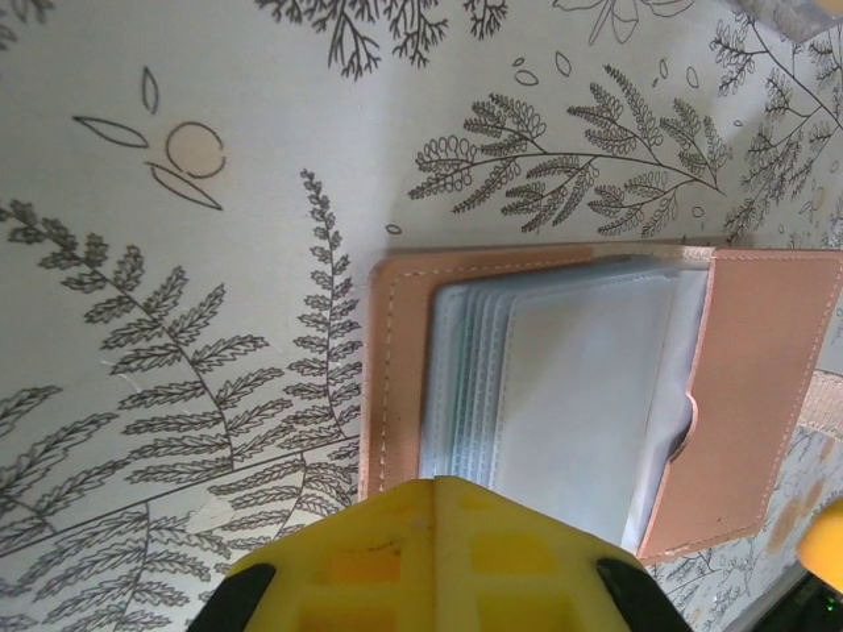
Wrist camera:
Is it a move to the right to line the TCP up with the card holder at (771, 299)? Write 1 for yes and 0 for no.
1
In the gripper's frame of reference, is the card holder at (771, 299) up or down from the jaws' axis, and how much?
Up by 11 mm
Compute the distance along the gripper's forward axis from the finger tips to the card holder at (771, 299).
67 mm
